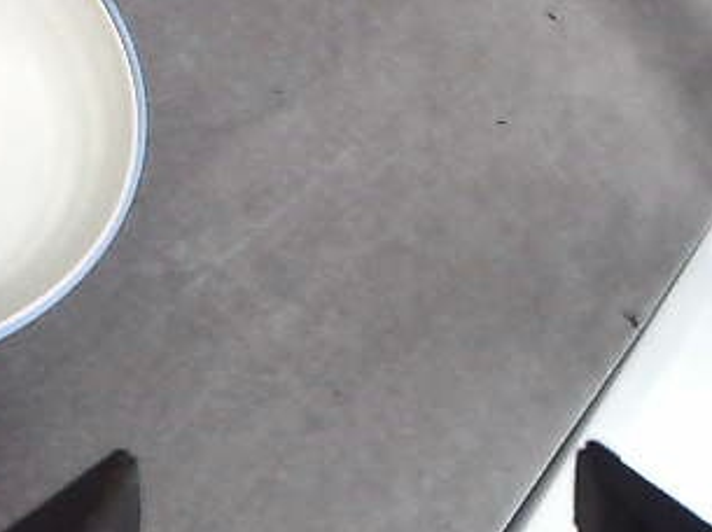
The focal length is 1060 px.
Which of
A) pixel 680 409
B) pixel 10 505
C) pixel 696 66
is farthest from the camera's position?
pixel 696 66

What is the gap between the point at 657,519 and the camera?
10.1cm

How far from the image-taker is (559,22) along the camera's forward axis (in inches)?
20.96

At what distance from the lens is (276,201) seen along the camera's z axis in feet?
1.358

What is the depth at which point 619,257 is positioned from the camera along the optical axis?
486 millimetres

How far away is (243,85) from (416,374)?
136mm

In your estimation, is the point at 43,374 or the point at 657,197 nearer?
the point at 43,374

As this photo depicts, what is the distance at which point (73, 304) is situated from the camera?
0.363m

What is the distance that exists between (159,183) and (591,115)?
0.228 meters

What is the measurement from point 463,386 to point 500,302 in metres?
0.045

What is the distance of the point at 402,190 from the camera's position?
445 mm

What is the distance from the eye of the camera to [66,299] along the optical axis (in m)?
0.363

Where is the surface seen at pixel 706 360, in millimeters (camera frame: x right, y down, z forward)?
(159, 43, 485)

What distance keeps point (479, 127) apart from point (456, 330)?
0.103 m

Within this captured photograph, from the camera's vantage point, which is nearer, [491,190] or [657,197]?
[491,190]

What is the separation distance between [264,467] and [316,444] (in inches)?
0.87

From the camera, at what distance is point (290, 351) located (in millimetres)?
393

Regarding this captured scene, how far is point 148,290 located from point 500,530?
159 mm

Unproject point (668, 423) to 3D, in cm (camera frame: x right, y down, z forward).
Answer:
(13.5, 6.8, 46.1)

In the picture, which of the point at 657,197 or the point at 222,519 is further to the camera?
the point at 657,197

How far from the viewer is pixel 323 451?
0.383 m

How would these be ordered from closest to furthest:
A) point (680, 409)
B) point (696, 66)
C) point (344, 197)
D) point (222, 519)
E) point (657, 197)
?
point (222, 519)
point (344, 197)
point (680, 409)
point (657, 197)
point (696, 66)

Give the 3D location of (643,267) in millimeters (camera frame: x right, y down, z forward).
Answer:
(133, 0, 489)
